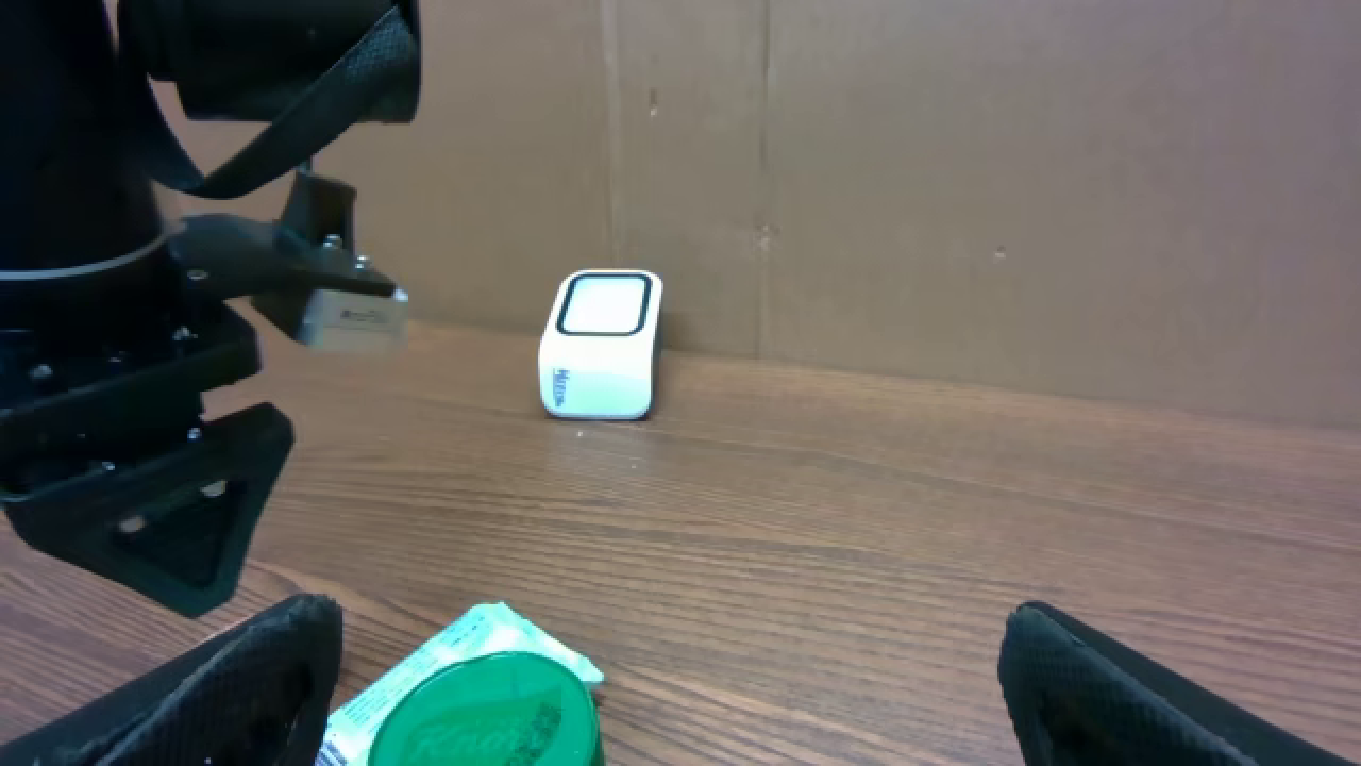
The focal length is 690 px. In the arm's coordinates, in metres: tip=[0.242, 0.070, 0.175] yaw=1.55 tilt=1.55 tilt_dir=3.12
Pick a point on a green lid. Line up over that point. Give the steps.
Green lid: pixel (498, 711)
Where the gripper would land: below the picture
Offset right in the picture ≈ -0.057 m
Offset up in the picture ≈ 0.074 m
Picture right, in the arm's axes = (cos(yaw), sin(yaw)) = (cos(1.55), sin(1.55)) = (0.021, 1.000)
Picture up, in the arm's axes = (-sin(yaw), cos(yaw)) = (-1.000, 0.021)
Move = offset right · picture right + offset up · picture up = -0.057 · (0.021, 1.000) + 0.074 · (-1.000, 0.021) = (-0.075, -0.055) m
Target = tip + move = (0.242, 0.070) + (-0.075, -0.055) = (0.167, 0.015) m
Distance to move = √((-0.075)² + (-0.055)²) = 0.093 m
Lined up to begin with (within 0.02 m)? 0.093 ≥ 0.02, so no
